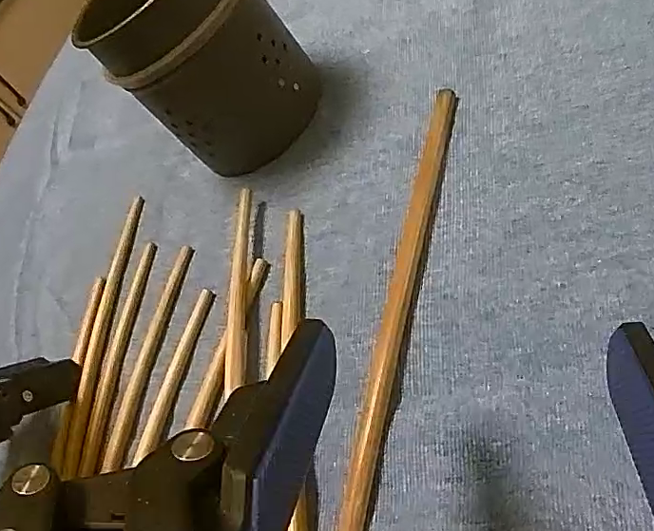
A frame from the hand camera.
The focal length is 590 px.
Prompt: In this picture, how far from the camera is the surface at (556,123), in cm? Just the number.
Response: 19.5

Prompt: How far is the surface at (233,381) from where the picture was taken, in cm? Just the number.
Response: 20.9

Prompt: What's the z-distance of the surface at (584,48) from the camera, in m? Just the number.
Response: 0.202

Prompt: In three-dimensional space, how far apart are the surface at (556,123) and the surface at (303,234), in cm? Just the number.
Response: 10.9

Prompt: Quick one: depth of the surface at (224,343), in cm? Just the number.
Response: 22.9

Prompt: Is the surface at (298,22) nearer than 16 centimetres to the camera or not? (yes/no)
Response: No

